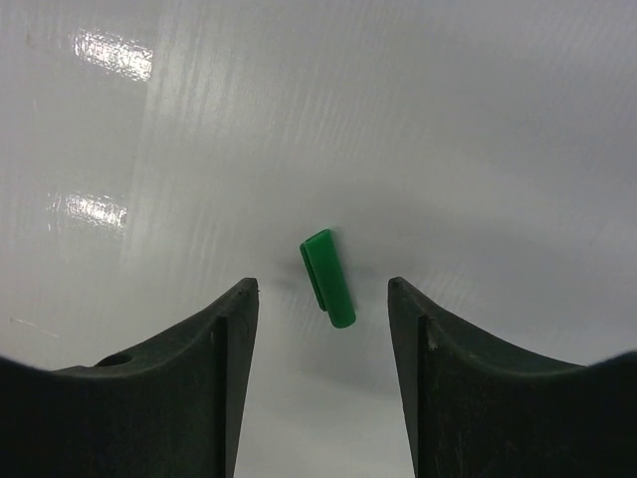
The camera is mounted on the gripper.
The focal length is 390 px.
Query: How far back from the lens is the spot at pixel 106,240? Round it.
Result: roughly 17 cm
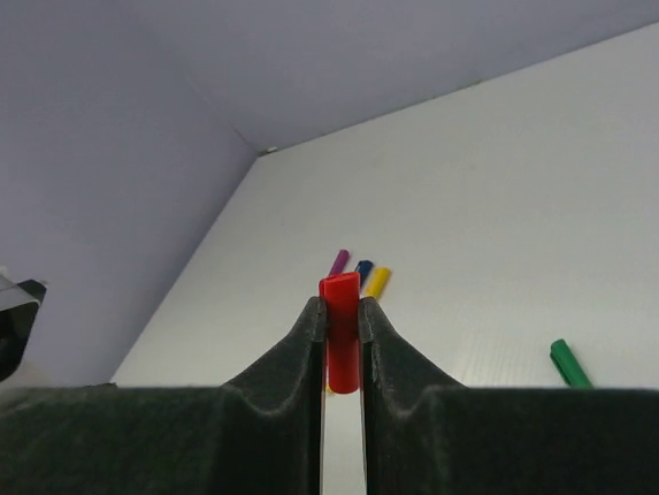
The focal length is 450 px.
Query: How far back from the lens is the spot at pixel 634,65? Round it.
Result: roughly 45 cm
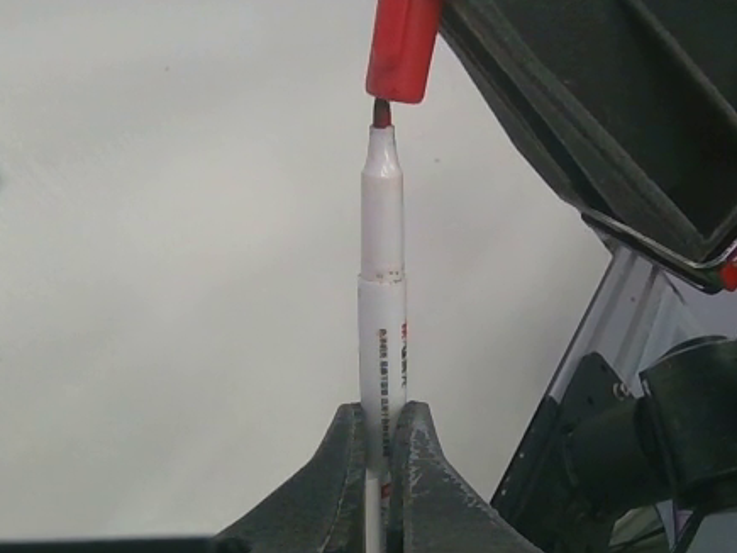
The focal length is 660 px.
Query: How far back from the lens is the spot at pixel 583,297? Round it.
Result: roughly 54 cm
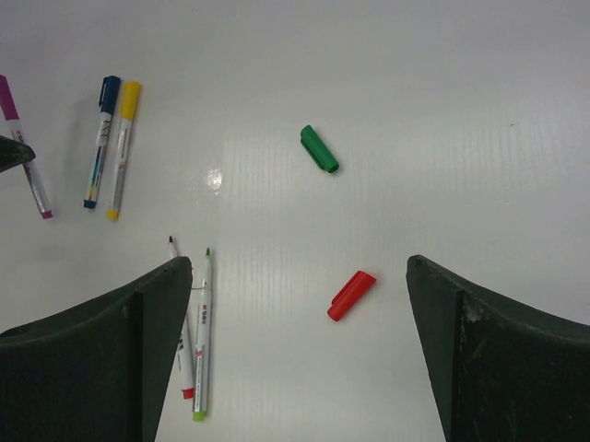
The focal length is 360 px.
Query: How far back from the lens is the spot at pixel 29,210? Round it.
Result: roughly 39 cm
